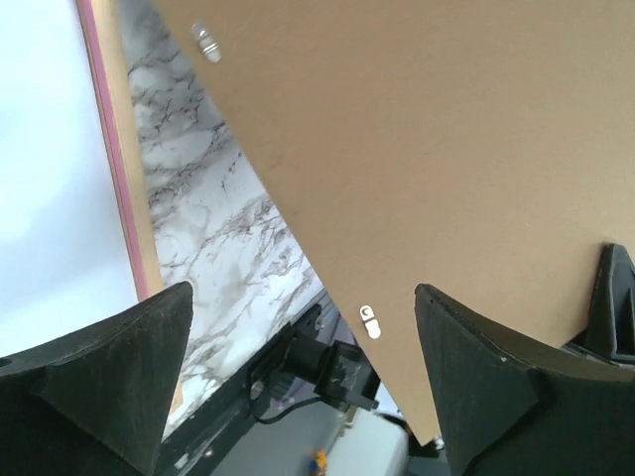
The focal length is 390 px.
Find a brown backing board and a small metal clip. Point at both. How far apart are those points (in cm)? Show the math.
Brown backing board: pixel (444, 144), depth ≈ 24.2 cm
Small metal clip: pixel (208, 45), depth ≈ 21.2 cm
Offset across the image ≈ 14.6 cm
Depth offset = 24.2 - 21.2 = 3.0 cm
Total distance = √(offset across the image² + depth offset²) = √(14.6² + 3.0²) = 14.9 cm
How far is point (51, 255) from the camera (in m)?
0.244
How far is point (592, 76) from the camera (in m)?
0.256
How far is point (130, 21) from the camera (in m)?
0.250
